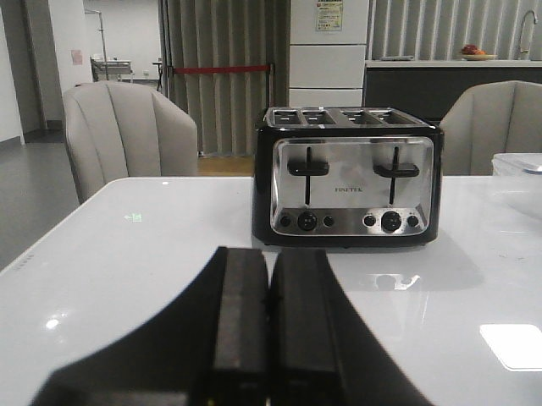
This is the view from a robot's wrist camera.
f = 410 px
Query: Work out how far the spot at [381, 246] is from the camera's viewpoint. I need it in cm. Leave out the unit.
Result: 58.2
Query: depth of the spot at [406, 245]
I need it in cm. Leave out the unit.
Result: 58.3
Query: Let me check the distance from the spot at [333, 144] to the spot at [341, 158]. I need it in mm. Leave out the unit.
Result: 23
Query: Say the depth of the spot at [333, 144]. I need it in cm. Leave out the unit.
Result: 54.6
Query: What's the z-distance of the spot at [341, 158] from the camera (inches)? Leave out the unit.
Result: 21.8
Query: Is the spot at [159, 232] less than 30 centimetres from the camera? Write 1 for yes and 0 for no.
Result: 0
